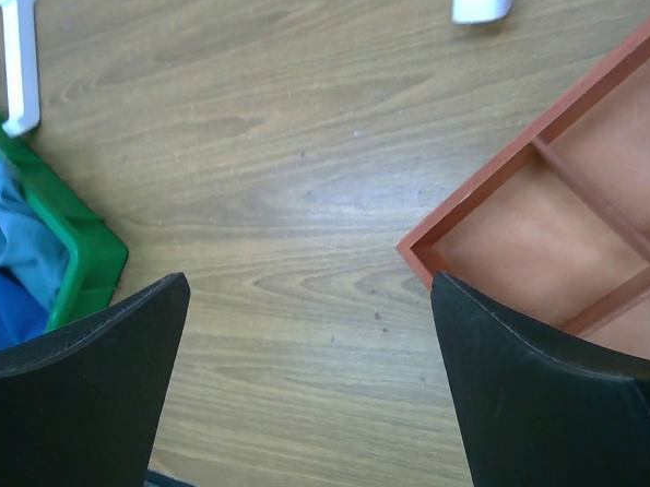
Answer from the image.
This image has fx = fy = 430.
Assess: does a 3 inches forward motion of the gripper leave the fingertips short of the blue cloth at (8, 317)? Answer in JSON.
Answer: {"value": true}
How should the gripper move sideways to line up with the blue cloth at (8, 317): to the left or to the right? Answer in JSON.
Answer: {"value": "left"}
Which vertical direction in the frame gets the teal cloth at (14, 241) over to the blue cloth at (8, 317)? Answer in JSON.
Answer: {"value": "down"}
